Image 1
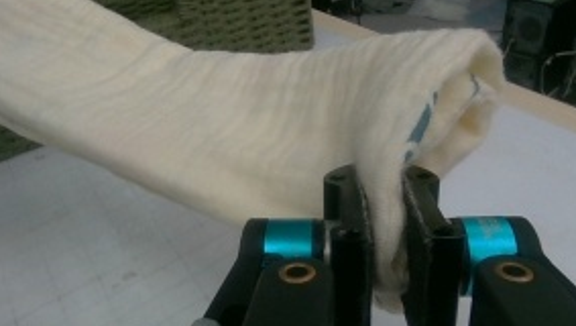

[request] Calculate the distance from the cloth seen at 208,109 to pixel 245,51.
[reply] It comes to 0.339 m.
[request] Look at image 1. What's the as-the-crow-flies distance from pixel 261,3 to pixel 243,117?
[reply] Roughly 0.354 m in a straight line.
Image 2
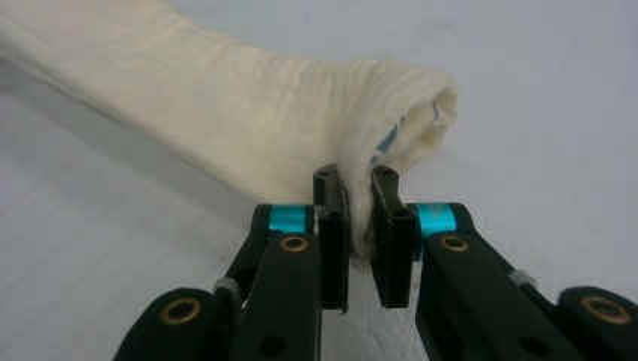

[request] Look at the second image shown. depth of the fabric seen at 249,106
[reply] Around 0.138 m.
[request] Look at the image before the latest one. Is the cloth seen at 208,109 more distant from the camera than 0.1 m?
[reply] yes
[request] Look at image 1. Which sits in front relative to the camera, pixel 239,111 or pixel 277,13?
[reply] That's pixel 239,111.
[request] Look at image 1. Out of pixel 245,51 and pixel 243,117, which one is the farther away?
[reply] Pixel 245,51 is farther.
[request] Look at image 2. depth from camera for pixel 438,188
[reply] Around 0.141 m.
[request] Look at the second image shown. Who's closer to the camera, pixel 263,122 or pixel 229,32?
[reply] Pixel 263,122, by the look of it.
